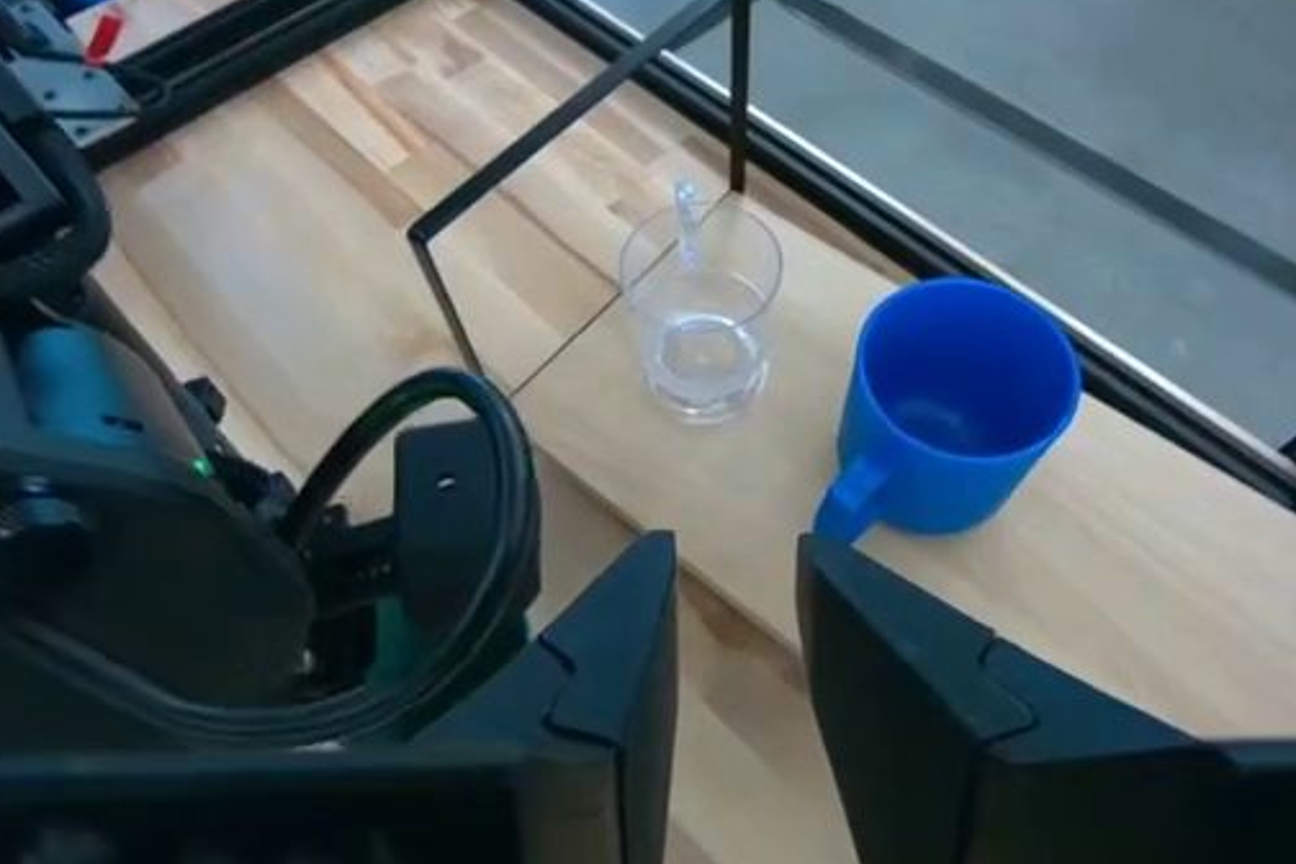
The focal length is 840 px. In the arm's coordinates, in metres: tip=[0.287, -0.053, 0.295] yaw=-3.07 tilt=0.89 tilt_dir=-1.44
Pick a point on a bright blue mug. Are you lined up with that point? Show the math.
Bright blue mug: at (963, 402)
Spot straight below the gripper: (747, 810)
Gap right in the image ≈ 0.104 m
Gap up in the image ≈ 0.164 m
Image right, in the arm's axes = (cos(yaw), sin(yaw)) = (cos(-3.07), sin(-3.07)) = (-0.997, -0.072)
Image up, in the arm's axes = (-sin(yaw), cos(yaw)) = (0.072, -0.997)
Move = gap right · image right + gap up · image up = 0.104 · (-0.997, -0.072) + 0.164 · (0.072, -0.997) = (-0.092, -0.171) m
New position = tip + move = (0.287, -0.053) + (-0.092, -0.171) = (0.195, -0.224) m
Length of the move = √((-0.092)² + (-0.171)²) = 0.194 m
Lined up (within 0.02 m)? 0.194 ≥ 0.02, so no
